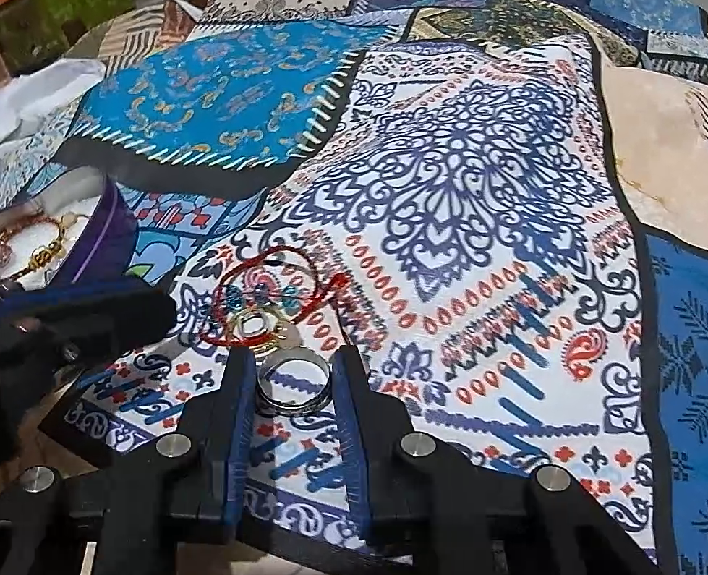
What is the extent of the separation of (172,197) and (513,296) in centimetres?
19.4

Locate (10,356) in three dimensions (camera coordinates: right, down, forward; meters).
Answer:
(-0.074, 0.017, 0.076)

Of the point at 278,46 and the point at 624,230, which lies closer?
the point at 624,230

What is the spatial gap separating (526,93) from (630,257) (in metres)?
0.096

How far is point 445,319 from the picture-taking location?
134 mm

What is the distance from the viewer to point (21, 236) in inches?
7.90

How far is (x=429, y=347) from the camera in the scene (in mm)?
131

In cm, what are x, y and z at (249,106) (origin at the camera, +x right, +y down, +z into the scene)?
(-6.8, -12.1, 27.6)

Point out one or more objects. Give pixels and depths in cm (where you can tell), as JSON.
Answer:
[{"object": "patchwork bedspread", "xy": [445, 177], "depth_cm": 15.7}, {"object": "silver ring", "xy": [294, 388]}]

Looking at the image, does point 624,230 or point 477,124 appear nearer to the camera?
point 624,230

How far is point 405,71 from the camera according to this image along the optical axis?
0.903ft

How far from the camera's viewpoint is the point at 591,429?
0.106 meters

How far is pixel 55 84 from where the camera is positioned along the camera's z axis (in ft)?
2.383

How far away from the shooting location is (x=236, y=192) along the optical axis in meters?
0.233

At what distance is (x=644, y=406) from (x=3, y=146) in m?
0.854

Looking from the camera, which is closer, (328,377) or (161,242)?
(328,377)

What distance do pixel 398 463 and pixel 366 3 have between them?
59.0cm

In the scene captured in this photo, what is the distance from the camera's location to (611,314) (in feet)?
0.421
